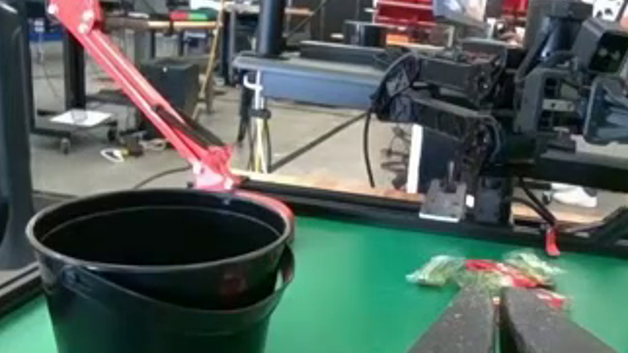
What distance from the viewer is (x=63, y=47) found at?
198.61 inches

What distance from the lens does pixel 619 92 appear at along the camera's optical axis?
54.4 cm

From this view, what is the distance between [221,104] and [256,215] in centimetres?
524.4

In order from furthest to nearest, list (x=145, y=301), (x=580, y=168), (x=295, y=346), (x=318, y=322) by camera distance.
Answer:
(x=580, y=168)
(x=318, y=322)
(x=295, y=346)
(x=145, y=301)

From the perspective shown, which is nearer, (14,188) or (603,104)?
(603,104)

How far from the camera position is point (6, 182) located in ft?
8.711

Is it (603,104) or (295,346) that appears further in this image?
(603,104)

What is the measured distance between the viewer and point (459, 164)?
0.765 meters

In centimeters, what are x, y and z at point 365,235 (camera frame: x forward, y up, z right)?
(72.4, -6.7, 6.1)

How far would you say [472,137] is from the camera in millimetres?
727

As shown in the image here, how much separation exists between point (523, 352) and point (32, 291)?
1.776 ft

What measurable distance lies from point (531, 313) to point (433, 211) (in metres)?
0.704

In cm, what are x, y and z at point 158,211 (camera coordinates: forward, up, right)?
(46.2, -2.5, -10.3)

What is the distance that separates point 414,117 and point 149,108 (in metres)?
0.352

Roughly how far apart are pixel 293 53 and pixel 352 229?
2.002 feet

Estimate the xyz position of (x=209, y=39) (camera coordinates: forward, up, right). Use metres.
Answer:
(5.567, 1.129, -0.829)

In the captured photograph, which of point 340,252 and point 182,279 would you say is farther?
point 340,252

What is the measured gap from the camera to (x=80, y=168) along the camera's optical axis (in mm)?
4148

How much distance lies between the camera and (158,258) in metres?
0.466

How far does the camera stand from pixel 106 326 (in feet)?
1.129

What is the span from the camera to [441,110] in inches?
31.41

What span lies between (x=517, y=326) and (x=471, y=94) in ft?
2.268

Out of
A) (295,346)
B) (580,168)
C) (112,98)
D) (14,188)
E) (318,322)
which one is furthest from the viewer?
(112,98)
